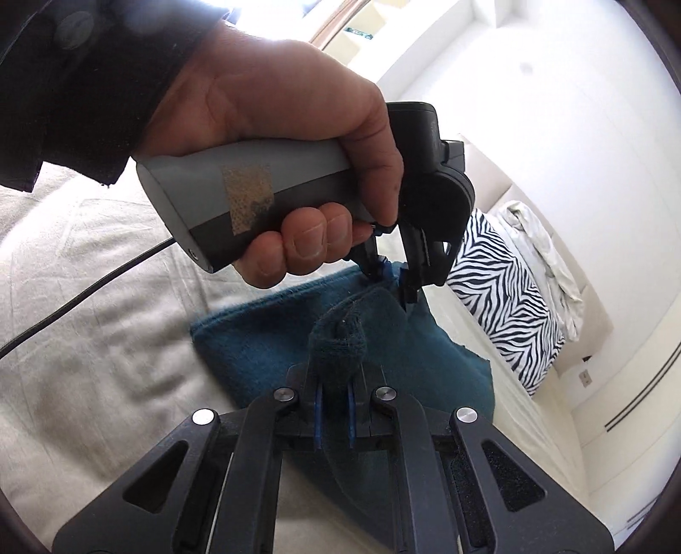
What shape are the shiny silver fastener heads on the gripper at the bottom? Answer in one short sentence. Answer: The shiny fastener heads are round.
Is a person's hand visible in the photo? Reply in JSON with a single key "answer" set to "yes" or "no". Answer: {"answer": "yes"}
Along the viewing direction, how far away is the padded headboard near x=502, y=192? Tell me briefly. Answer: Looks like 150 centimeters.
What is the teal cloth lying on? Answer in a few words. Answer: On the bed
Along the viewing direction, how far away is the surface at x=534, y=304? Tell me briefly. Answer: Approximately 69 centimeters.
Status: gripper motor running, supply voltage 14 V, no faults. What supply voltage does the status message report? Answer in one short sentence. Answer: The reported supply voltage is 14 V.
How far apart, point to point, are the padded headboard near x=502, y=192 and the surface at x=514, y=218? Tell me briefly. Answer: They're about 87 centimeters apart.
